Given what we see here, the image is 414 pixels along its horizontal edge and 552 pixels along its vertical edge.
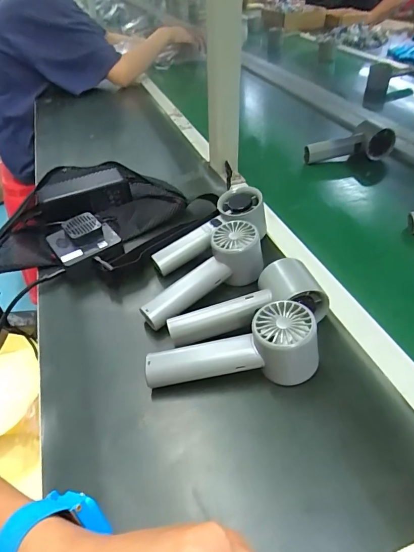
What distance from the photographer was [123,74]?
113.8 cm

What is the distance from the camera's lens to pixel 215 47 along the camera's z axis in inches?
23.95

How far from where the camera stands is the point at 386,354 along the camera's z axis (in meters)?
0.36

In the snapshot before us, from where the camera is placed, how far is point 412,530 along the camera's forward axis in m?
0.26

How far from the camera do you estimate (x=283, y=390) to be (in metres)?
0.35

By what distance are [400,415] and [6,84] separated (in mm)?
1224

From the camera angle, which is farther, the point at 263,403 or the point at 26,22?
the point at 26,22

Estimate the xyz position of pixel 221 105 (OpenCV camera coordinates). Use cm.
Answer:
(2.4, -28.2, 63.4)

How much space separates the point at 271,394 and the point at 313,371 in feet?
0.14

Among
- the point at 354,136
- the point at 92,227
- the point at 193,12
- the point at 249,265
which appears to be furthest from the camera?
the point at 193,12

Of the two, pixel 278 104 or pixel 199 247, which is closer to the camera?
pixel 199 247

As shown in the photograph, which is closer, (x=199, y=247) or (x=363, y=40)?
(x=199, y=247)

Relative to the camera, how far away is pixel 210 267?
42.9 cm

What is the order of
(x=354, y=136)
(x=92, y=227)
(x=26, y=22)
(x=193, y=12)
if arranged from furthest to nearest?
(x=193, y=12) → (x=26, y=22) → (x=354, y=136) → (x=92, y=227)

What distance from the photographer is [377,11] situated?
1.92m

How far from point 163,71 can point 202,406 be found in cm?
124.6

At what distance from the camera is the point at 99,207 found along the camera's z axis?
571 mm

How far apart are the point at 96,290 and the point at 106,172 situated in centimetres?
20.6

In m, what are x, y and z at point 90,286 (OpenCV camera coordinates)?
(-0.145, 0.013, 0.474)

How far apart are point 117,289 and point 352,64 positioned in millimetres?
1198

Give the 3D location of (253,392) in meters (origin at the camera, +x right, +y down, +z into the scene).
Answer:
(0.043, 0.107, 0.351)

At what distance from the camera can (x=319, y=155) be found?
0.68 m

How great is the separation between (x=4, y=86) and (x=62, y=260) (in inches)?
34.38
